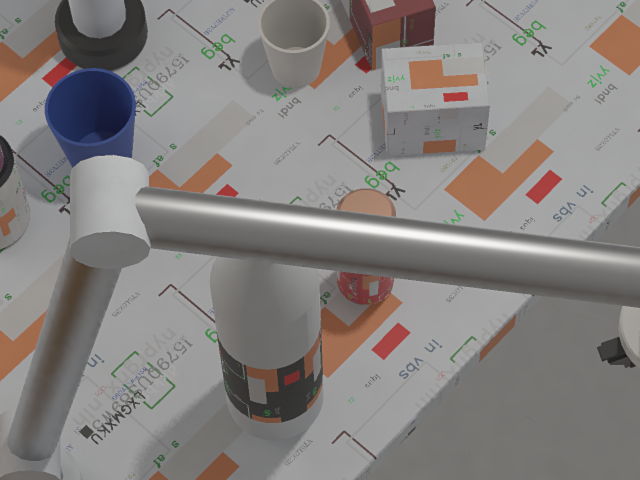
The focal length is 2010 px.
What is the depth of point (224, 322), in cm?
161.3
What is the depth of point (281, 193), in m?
1.915
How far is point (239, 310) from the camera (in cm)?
158.7
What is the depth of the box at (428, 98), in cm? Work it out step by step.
Real size ≈ 9.8 cm
Endpoints: (382, 102), (488, 95)
Apparent size = sqrt((488 - 382)^2 + (102 - 95)^2) = 106 px
Distance = focal length * real size / apparent size = 2010 * 9.8 / 106 = 185.8 cm
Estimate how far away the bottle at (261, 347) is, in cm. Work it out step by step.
Real size ≈ 8.7 cm
Endpoints: (219, 349), (321, 345)
Apparent size = sqrt((321 - 219)^2 + (349 - 345)^2) = 102 px
Distance = focal length * real size / apparent size = 2010 * 8.7 / 102 = 171.4 cm
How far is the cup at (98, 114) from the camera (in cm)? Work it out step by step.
Real size ≈ 8.2 cm
Endpoints: (48, 122), (135, 109)
Apparent size = sqrt((135 - 48)^2 + (122 - 109)^2) = 88 px
Distance = focal length * real size / apparent size = 2010 * 8.2 / 88 = 187.3 cm
